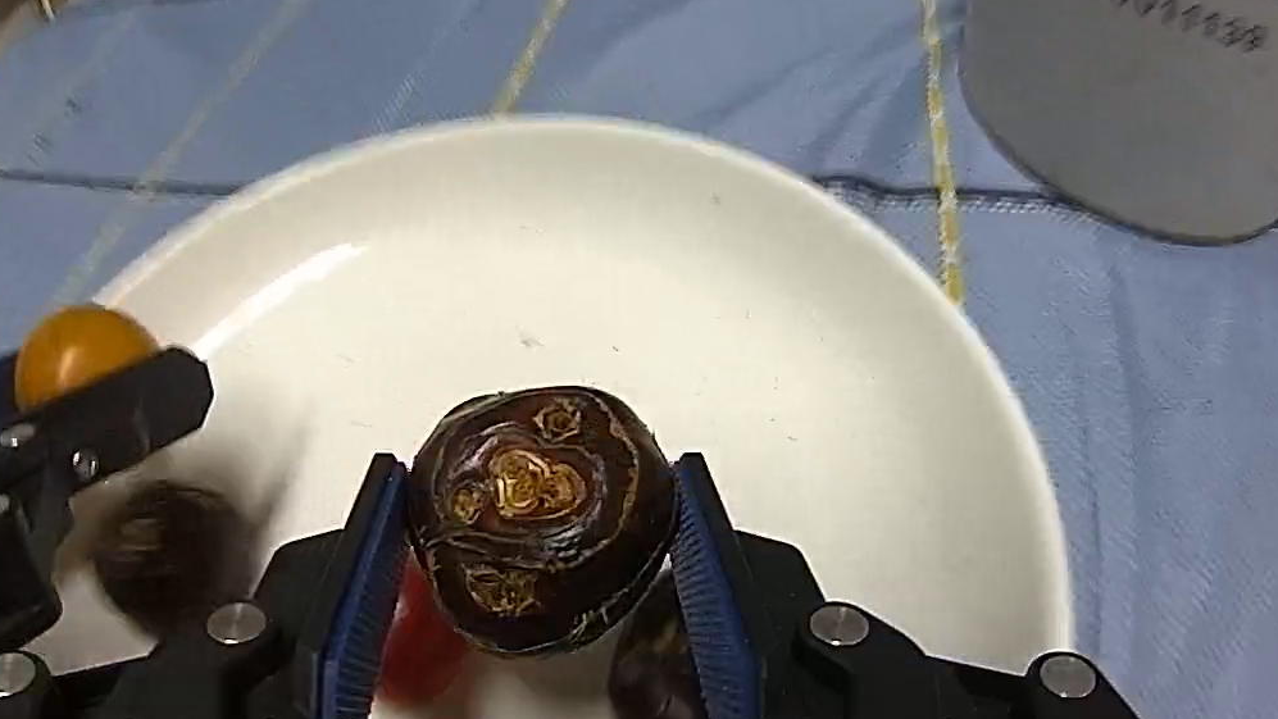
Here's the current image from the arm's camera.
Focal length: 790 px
1. Reading the image from its top edge downward, does the white jug come before the dark brown fruit located at (539,499)?
yes
2. Sorting objects by depth in ascending order, with depth measured from the camera, which comes first, the white jug or the dark brown fruit located at (539,499)?
the dark brown fruit
3. Cutting a strip off one side of this photo to lose the white jug but keep the dark brown fruit located at (539,499), which side should I cut, left or right?
right
4. Suppose the dark brown fruit located at (539,499) is moved to where the white jug now sits. Which way does it go in the image, left or right?
right
